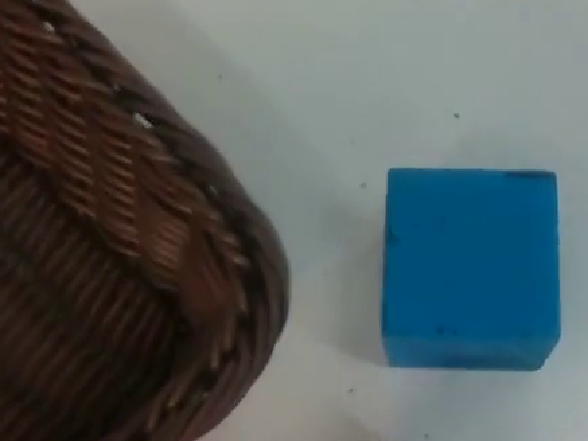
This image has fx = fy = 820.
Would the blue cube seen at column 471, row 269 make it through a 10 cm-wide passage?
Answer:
Yes
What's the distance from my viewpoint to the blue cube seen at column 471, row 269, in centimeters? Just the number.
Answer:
22.4
